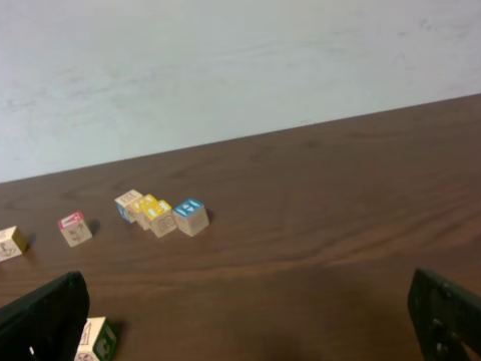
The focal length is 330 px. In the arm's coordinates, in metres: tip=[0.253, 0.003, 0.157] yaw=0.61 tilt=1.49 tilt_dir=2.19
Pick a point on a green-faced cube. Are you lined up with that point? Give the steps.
Green-faced cube: pixel (91, 341)
Spot straight below the gripper: below the picture
Offset right in the picture ≈ -0.151 m
Offset up in the picture ≈ 0.095 m
Picture right, in the arm's axes = (cos(yaw), sin(yaw)) = (cos(0.61), sin(0.61)) = (0.820, 0.573)
Picture up, in the arm's axes = (-sin(yaw), cos(yaw)) = (-0.573, 0.820)
Move = offset right × picture right + offset up × picture up = -0.151 × (0.820, 0.573) + 0.095 × (-0.573, 0.820) = (-0.178, -0.009) m
Goal = tip + move = (0.253, 0.003) + (-0.178, -0.009) = (0.075, -0.006) m
Distance to move = √((-0.178)² + (-0.009)²) = 0.178 m
Lined up (within 0.02 m)? 0.178 ≥ 0.02, so no
